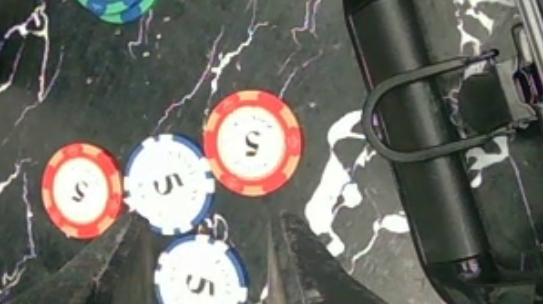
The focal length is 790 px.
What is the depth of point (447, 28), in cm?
27.0
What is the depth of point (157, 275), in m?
0.317
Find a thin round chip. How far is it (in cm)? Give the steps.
Location: (252, 139)
Endpoints: (254, 91), (254, 195)
Size in the image = 195 - 91 = 104 px
Physical size ~ 3.9 cm
Distance = focal length * physical size / size in the image = 790 * 3.9 / 104 = 29.6 cm
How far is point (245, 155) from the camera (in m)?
0.300
